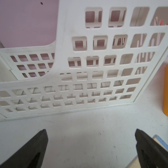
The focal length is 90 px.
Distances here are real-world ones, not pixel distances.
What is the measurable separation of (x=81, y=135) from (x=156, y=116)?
146 mm

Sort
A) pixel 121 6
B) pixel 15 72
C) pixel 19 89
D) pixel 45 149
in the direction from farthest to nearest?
pixel 15 72, pixel 19 89, pixel 45 149, pixel 121 6

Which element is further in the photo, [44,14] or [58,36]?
[44,14]

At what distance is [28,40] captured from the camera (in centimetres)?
17.8

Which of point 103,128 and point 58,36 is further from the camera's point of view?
point 103,128

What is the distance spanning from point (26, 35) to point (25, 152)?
0.566 feet

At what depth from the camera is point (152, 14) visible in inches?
3.12

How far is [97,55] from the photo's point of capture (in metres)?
0.110

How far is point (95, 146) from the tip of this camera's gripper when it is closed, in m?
0.073

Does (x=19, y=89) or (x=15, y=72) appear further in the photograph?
(x=15, y=72)

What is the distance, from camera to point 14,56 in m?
0.193

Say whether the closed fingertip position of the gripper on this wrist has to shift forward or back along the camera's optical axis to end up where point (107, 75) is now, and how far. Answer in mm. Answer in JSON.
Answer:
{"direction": "forward", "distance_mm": 32}

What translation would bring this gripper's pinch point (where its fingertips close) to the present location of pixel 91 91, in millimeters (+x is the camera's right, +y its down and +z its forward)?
(7, -37, 56)

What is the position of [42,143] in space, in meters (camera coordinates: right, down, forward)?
(-0.040, 0.055, 0.095)

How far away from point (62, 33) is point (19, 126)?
178 mm

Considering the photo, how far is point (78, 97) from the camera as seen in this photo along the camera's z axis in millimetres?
160

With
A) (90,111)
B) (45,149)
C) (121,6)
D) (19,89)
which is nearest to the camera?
(121,6)

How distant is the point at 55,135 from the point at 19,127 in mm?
69

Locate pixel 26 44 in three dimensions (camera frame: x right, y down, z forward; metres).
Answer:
(-0.107, -0.069, 0.182)

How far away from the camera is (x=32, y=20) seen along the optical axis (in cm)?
15.8

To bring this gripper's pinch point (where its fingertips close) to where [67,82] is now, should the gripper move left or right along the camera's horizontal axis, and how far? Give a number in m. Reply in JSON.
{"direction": "left", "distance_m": 0.029}

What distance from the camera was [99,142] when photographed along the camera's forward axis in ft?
0.507

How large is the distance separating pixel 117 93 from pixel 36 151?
133mm

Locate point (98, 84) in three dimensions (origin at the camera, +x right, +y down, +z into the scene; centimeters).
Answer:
(2.2, 0.0, 13.8)

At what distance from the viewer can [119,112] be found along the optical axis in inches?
7.21

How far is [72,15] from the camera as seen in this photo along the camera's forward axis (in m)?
0.077

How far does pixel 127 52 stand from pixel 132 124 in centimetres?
12.7
